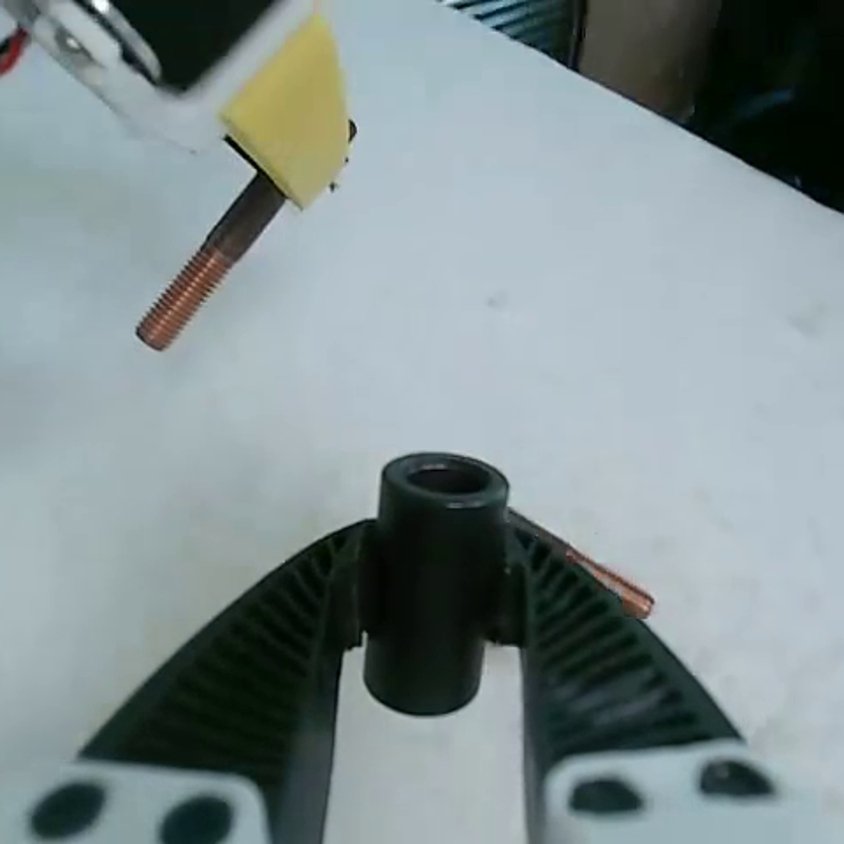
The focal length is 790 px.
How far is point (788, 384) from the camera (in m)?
0.335
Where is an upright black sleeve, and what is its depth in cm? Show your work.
Pixel: (440, 600)
Edges: (430, 715), (440, 453)
Apparent span = √((440 − 430)² + (715 − 453)²) = 262 px
Physical span ≈ 4.2 cm
Distance from the camera = focal length × physical span ÷ apparent span = 790 × 4.2 ÷ 262 = 12.7 cm
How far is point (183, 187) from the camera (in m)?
0.365
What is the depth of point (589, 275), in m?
0.367
